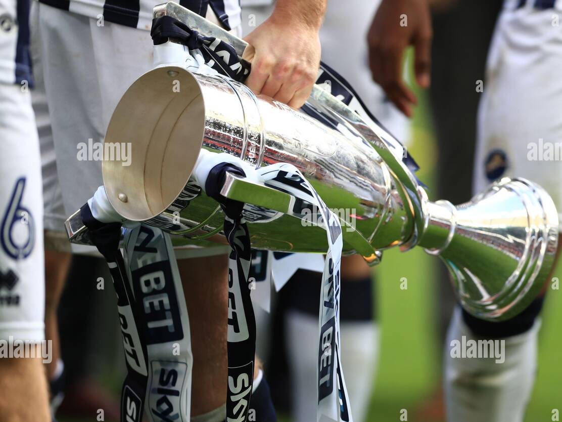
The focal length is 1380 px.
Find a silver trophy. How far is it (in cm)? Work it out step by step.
Position in the image: (339, 174)
Endpoints: (112, 118), (552, 260)
Size in the image = √((552 - 112)² + (260 - 118)²) = 462 px
True size ≈ 47.7 cm
Depth = focal length × true size / size in the image = 1380 × 47.7 / 462 = 142.5 cm
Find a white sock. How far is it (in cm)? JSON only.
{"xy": [488, 385], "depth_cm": 190.6}
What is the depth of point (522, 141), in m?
1.90
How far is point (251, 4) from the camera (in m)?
1.93
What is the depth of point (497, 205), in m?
1.64
